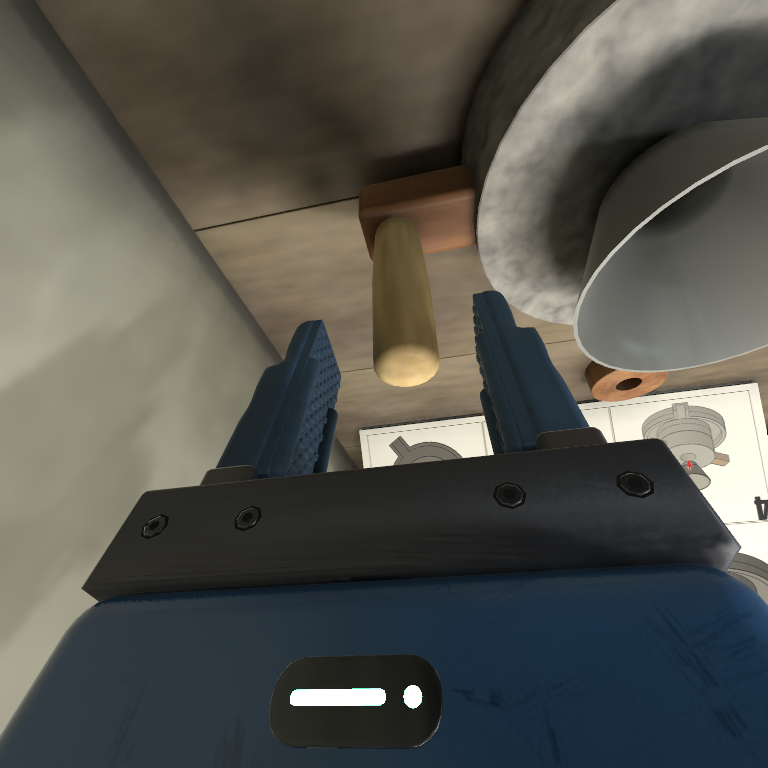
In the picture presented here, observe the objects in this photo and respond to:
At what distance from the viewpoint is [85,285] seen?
6.83 inches

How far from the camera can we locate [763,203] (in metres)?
0.160

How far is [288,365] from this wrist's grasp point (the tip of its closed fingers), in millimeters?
49

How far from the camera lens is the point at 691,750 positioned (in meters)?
0.035

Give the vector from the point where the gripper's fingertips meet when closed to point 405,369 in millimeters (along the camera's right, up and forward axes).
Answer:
(1, -12, -4)

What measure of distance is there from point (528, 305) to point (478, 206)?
0.075 metres

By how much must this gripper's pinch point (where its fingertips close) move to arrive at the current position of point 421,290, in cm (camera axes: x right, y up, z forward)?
(0.8, 2.0, 0.7)

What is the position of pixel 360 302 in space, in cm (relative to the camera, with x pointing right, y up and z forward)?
(-1.8, 6.2, 29.7)

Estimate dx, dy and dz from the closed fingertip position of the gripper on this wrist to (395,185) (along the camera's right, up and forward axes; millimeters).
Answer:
(-1, 80, 40)

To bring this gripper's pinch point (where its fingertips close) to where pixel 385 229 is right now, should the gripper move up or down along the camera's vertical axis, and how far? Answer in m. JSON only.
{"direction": "up", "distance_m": 0.055}

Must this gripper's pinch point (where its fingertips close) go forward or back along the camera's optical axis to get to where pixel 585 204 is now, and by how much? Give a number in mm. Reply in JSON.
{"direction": "forward", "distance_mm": 22}

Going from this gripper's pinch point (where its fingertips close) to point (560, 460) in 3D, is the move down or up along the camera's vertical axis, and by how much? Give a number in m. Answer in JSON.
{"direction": "down", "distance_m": 0.030}

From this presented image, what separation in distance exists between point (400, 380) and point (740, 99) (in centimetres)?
16.1

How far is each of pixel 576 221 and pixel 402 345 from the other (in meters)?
0.111

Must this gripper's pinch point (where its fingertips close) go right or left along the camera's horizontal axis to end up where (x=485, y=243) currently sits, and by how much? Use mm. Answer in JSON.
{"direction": "right", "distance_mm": 43}

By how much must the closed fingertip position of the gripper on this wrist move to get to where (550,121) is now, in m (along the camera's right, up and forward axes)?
(0.056, 0.081, -0.006)

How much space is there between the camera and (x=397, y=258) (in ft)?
0.549

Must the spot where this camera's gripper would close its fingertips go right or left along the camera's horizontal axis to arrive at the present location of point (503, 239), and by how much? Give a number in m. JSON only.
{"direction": "right", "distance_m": 0.051}

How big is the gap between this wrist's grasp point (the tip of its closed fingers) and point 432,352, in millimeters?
15

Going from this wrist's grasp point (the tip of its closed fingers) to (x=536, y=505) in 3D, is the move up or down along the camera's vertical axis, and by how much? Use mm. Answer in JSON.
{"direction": "down", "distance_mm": 36}
